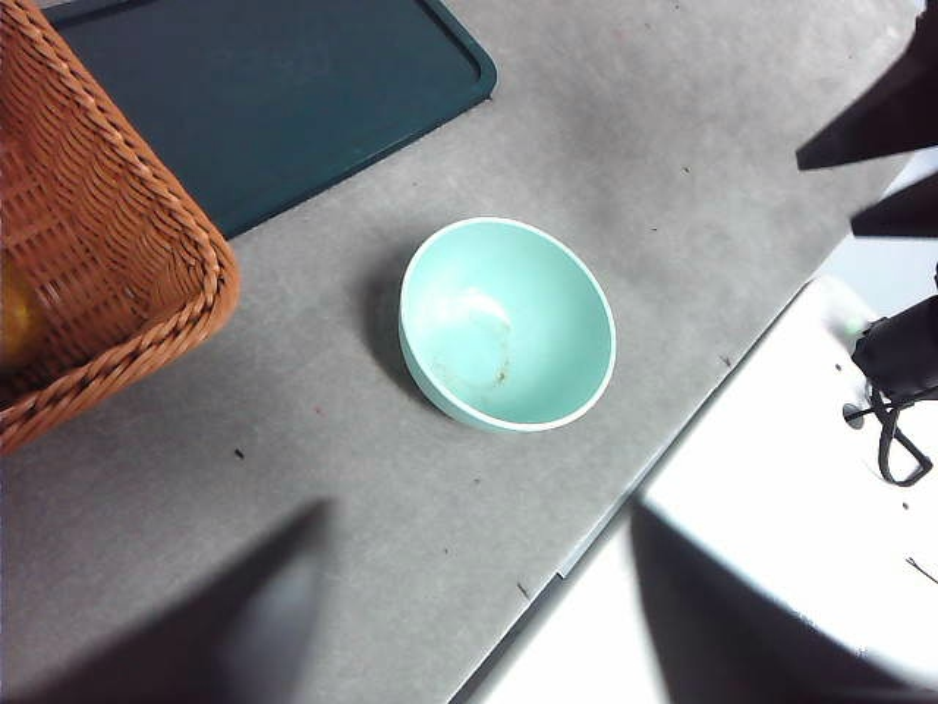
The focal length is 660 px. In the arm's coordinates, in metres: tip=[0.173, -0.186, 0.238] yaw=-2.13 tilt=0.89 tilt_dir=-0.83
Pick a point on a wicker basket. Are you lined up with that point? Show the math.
Wicker basket: at (132, 272)
Spot straight below the gripper: (333, 630)
Offset right in the picture ≈ -0.114 m
Offset up in the picture ≈ 0.152 m
Picture right, in the arm's axes = (cos(yaw), sin(yaw)) = (cos(-2.13), sin(-2.13)) = (-0.531, -0.848)
Picture up, in the arm's axes = (-sin(yaw), cos(yaw)) = (0.848, -0.531)
Move = offset right × picture right + offset up × picture up = -0.114 × (-0.531, -0.848) + 0.152 × (0.848, -0.531) = (0.189, 0.016) m
Target = tip + move = (0.173, -0.186) + (0.189, 0.016) = (0.362, -0.170) m
Length of the move = √(0.189² + 0.016²) = 0.190 m
Lined up (within 0.02 m)? 0.190 ≥ 0.02, so no
